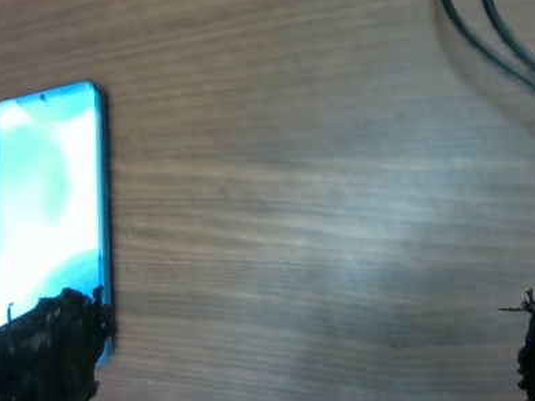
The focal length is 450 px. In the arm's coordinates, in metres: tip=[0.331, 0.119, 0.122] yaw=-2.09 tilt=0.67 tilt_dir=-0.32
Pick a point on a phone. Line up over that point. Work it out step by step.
Phone: at (47, 244)
Going straight down, the gripper lands at: (360, 283)
Offset right in the picture ≈ -0.172 m
Offset up in the picture ≈ 0.019 m
Picture right, in the arm's axes = (cos(yaw), sin(yaw)) = (cos(-2.09), sin(-2.09)) = (-0.496, -0.868)
Picture up, in the arm's axes = (-sin(yaw), cos(yaw)) = (0.868, -0.496)
Move = offset right * picture right + offset up * picture up = -0.172 * (-0.496, -0.868) + 0.019 * (0.868, -0.496) = (0.102, 0.140) m
New position = tip + move = (0.331, 0.119) + (0.102, 0.140) = (0.433, 0.259) m
Length of the move = sqrt(0.102^2 + 0.140^2) = 0.173 m
Lined up before moving (within 0.02 m)? 0.173 >= 0.02, so no
